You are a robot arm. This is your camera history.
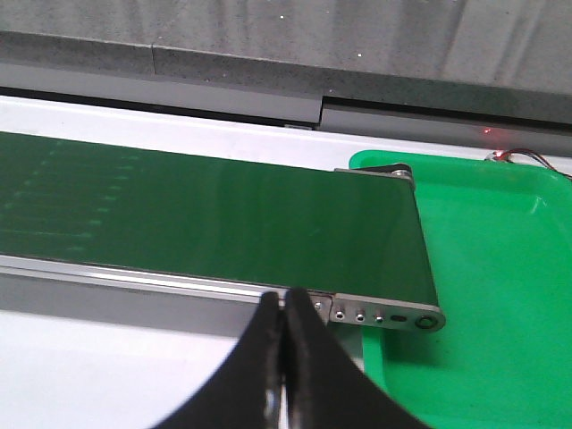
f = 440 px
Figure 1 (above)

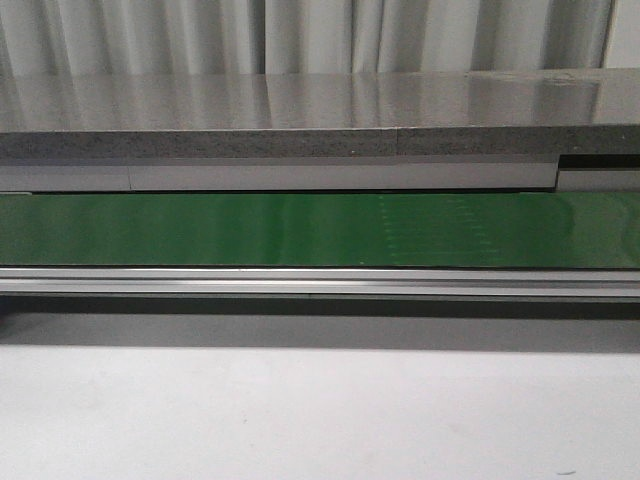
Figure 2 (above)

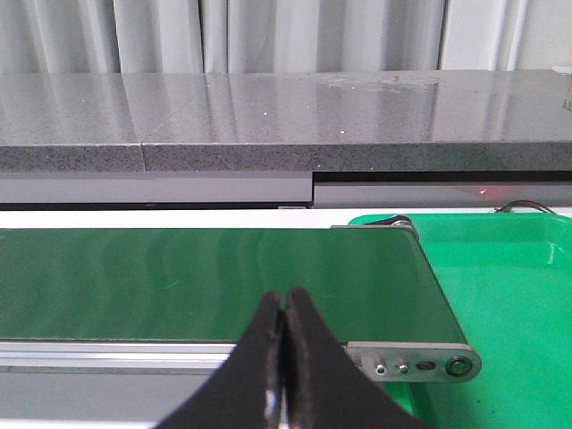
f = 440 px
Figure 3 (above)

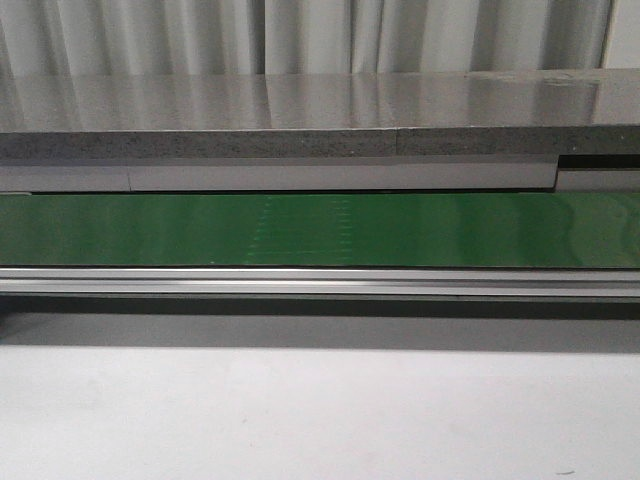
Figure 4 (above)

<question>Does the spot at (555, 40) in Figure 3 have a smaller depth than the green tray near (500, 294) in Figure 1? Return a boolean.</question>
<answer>False</answer>
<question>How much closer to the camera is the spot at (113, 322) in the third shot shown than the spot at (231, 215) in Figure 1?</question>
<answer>7.3 centimetres</answer>
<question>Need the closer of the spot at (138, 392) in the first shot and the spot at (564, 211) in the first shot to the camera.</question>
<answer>The spot at (138, 392) in the first shot</answer>
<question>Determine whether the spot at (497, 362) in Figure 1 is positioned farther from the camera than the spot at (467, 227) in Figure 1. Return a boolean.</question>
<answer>False</answer>
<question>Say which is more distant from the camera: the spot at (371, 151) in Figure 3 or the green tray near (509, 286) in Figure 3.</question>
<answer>The spot at (371, 151) in Figure 3</answer>
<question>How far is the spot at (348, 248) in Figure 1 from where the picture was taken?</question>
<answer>35.0 centimetres</answer>
